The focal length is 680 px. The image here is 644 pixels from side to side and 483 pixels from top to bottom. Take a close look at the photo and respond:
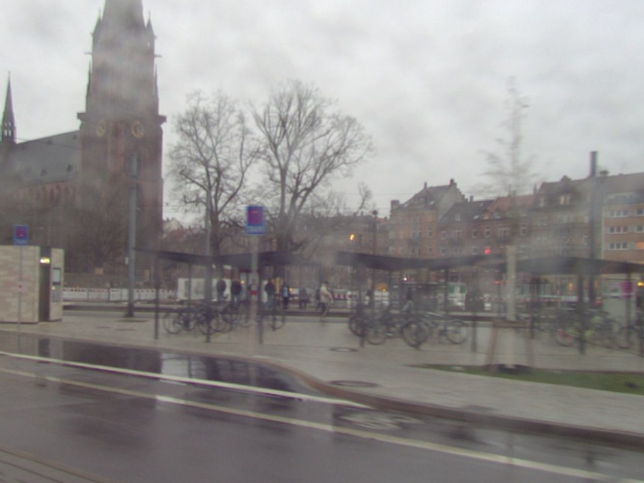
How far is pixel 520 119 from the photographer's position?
14654 millimetres

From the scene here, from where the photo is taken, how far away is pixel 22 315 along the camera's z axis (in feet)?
77.2

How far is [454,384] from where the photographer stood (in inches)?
444

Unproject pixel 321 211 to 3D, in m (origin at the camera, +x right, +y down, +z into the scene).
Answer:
(-0.17, -2.66, 63.94)

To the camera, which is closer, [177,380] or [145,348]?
[177,380]

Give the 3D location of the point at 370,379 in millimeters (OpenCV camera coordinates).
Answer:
(769, 2211, 11300)

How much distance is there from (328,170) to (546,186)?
50154 mm

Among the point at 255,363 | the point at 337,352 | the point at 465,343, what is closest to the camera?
the point at 255,363

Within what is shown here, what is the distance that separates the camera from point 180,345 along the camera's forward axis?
17.5m

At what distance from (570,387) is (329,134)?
181 feet

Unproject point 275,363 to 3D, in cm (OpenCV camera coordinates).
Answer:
(-93, 235, 1343)

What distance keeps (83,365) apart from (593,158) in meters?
22.9

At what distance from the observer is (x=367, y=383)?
35.4 feet

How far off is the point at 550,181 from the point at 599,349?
8108mm

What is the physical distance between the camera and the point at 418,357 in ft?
57.1

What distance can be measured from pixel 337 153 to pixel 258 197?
8.62 m

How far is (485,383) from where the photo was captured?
11.8 metres

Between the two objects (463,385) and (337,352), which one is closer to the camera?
(463,385)

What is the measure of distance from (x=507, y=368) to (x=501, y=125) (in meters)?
4.86

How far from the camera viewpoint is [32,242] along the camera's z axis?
20.5 m

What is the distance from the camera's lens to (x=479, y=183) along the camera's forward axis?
50.2 feet

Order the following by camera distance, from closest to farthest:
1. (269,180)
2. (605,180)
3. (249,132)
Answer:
(605,180), (269,180), (249,132)

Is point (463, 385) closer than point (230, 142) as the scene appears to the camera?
Yes
